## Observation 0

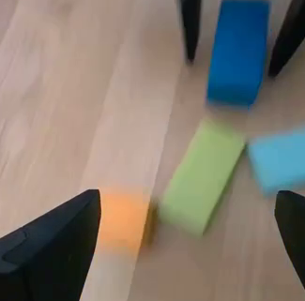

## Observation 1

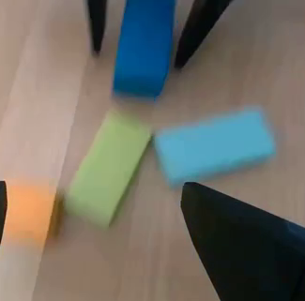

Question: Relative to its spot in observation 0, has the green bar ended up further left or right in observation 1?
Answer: left

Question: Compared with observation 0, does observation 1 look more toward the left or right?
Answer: right

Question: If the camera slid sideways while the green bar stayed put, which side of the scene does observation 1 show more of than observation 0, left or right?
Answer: right

